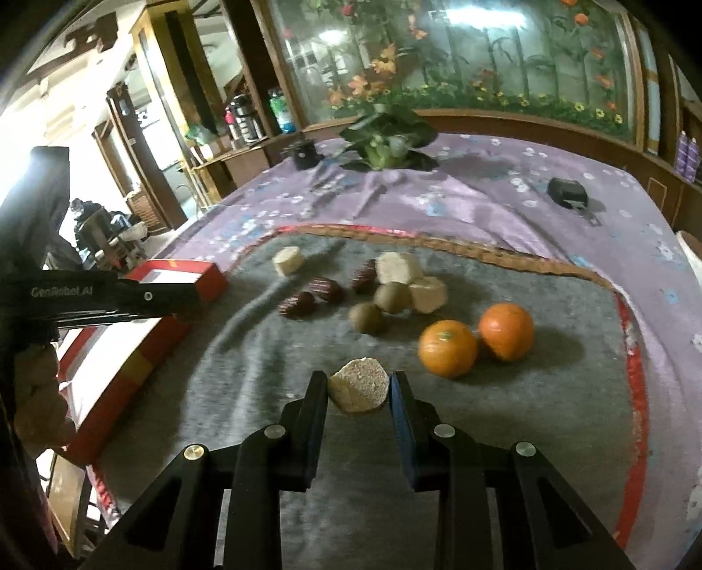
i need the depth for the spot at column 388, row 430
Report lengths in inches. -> Depth: 5.5 inches.
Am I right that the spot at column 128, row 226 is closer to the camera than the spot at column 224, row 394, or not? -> nope
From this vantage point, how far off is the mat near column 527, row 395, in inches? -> Around 5.1 inches.
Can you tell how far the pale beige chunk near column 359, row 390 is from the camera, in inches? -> Roughly 4.6 inches from the viewpoint.
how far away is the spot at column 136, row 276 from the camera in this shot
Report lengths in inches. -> It's 14.3 inches away.
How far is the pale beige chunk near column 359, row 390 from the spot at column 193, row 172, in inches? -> Somewhere around 93.5 inches.
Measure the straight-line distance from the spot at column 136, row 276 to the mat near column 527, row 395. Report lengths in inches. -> Around 21.7 inches.
